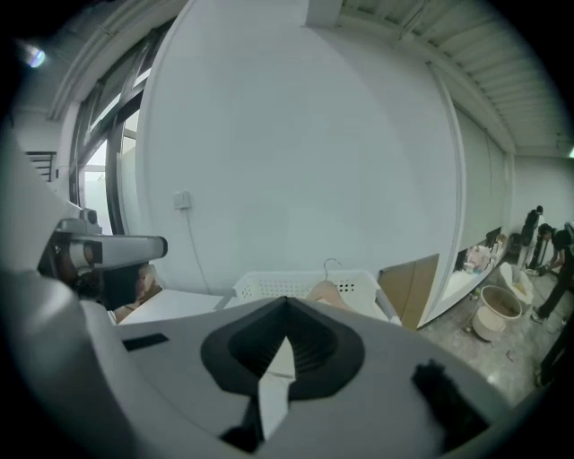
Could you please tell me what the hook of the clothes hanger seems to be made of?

The hook of the hanger seems to be made of metal.

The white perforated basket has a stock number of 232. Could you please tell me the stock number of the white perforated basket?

The stock number of the white perforated basket is 232.

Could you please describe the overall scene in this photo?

This is a wide, fisheye view of an indoor room with a large plain white wall, tall dark-framed windows on the left and a concrete-looking floor on the right. A white perforated basket with a hanger in it sits near the wall, and part of a gripper fills the foreground. A few people in dark clothing can be seen at the far right.

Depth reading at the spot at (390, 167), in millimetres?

583

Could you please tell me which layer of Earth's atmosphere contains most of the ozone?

The stratosphere

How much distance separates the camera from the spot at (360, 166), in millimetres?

583

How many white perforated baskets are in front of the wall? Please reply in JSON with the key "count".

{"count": 1}

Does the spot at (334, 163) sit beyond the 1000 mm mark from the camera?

Nope.

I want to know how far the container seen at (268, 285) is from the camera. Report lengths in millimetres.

402

